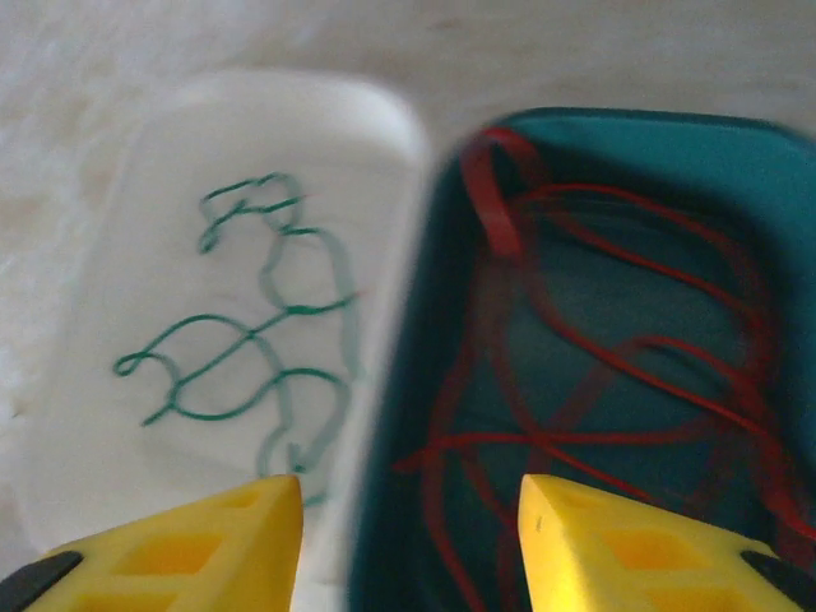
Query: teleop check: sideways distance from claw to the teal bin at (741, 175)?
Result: The side offset from the fingertips to the teal bin works out to 13.3 cm right.
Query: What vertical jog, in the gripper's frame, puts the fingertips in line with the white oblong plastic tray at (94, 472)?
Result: The TCP, moving up or down in the gripper frame to center on the white oblong plastic tray at (94, 472), needs to go 14.0 cm down.
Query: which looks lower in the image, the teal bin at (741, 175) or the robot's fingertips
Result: The robot's fingertips are lower in the image.
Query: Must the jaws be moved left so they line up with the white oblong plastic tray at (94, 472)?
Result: yes
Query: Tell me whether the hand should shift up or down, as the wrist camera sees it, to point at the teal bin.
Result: In the wrist camera image, pointing straight at the teal bin requires the gripper to move up.
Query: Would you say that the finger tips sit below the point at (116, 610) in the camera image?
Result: No.
